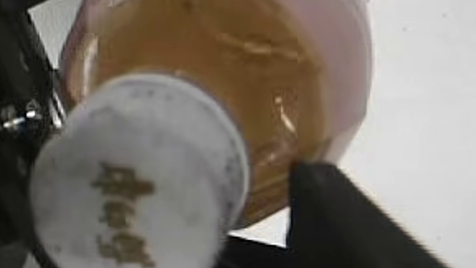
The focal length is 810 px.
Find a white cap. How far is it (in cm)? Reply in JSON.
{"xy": [141, 186], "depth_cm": 10.3}
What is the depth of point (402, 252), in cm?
9.1
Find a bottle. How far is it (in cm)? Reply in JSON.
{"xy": [217, 52], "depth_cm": 13.2}
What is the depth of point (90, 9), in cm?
15.3
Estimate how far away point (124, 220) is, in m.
0.104
